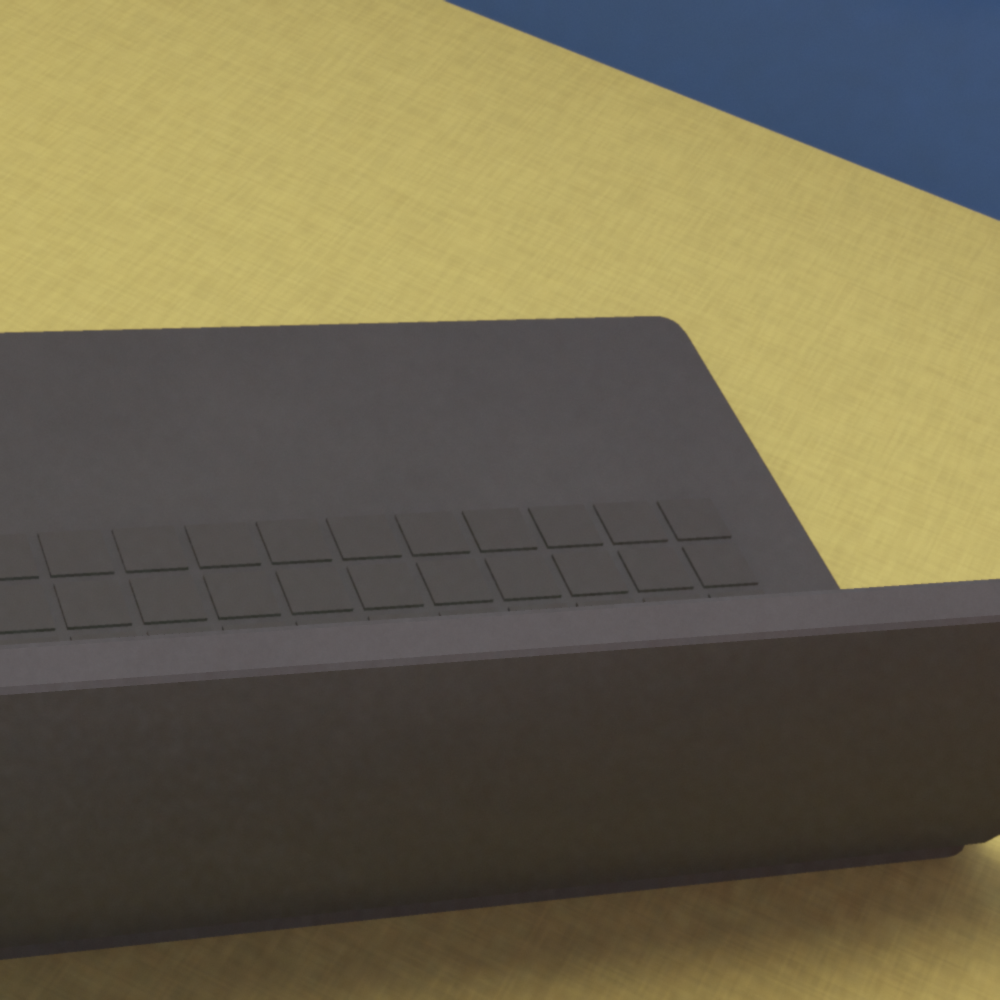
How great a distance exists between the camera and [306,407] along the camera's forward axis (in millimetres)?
788

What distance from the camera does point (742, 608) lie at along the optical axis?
0.492 metres

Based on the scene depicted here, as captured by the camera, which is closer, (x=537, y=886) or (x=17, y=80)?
(x=537, y=886)

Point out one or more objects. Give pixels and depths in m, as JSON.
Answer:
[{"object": "laptop", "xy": [447, 708], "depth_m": 0.499}]

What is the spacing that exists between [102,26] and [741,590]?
0.316 meters

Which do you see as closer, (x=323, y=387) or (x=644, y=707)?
(x=644, y=707)

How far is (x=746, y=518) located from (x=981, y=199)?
8.87 inches

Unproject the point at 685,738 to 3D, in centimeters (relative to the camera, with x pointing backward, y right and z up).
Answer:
(-55.2, 3.5, -4.5)

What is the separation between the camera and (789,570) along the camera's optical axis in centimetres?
77.7

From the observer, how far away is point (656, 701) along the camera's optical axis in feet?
1.708

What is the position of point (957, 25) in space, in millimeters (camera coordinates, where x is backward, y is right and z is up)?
(-938, 148, 154)

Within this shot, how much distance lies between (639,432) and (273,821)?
280 millimetres

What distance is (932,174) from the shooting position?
0.969m

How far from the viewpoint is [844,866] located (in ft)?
2.317

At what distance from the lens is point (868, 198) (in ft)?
3.156

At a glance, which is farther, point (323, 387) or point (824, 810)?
point (323, 387)

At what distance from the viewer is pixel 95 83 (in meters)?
0.915

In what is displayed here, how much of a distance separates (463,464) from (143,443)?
3.42 inches
